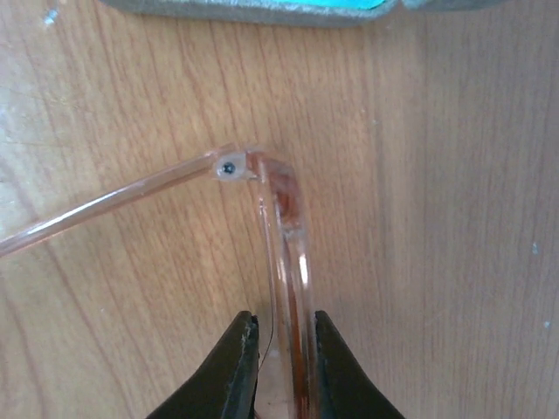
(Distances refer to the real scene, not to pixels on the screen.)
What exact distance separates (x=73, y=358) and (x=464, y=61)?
13.7cm

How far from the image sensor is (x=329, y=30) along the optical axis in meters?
0.085

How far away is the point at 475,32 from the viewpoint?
0.308 feet

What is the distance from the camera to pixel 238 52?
8.2 cm

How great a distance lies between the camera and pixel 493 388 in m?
0.135

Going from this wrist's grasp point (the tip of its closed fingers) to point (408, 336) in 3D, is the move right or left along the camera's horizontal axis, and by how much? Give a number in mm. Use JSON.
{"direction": "right", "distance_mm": 43}

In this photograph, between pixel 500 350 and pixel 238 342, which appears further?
pixel 500 350

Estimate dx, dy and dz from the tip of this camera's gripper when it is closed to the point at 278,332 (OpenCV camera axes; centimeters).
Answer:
(-0.2, 0.3, 0.2)

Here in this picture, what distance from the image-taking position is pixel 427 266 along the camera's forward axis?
112mm

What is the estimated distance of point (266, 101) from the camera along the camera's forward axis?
87 millimetres

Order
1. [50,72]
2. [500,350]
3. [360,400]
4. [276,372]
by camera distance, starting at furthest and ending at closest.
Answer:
[500,350] > [276,372] > [50,72] > [360,400]

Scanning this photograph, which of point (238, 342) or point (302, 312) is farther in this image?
point (302, 312)

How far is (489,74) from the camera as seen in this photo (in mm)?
98

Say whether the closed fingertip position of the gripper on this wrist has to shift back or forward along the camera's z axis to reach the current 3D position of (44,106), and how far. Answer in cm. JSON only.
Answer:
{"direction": "back", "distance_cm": 1.9}

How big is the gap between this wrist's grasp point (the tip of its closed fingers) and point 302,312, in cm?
0.7

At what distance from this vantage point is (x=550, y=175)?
0.113 m

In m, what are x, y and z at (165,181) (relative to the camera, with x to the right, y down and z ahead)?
(-0.029, -0.007, 0.087)

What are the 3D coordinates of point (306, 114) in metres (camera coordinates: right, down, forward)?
(0.007, -0.024, 0.090)

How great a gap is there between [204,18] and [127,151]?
0.119ft

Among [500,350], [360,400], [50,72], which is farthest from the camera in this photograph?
[500,350]

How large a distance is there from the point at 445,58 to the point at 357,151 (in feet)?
0.116

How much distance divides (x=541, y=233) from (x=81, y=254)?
0.146m

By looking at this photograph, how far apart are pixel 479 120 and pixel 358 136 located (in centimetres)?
3.9

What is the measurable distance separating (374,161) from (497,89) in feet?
0.143

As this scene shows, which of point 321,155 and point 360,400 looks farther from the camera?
point 321,155

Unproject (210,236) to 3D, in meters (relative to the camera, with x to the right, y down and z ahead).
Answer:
(-0.019, 0.008, 0.093)

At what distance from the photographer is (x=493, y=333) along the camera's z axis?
12.7 centimetres
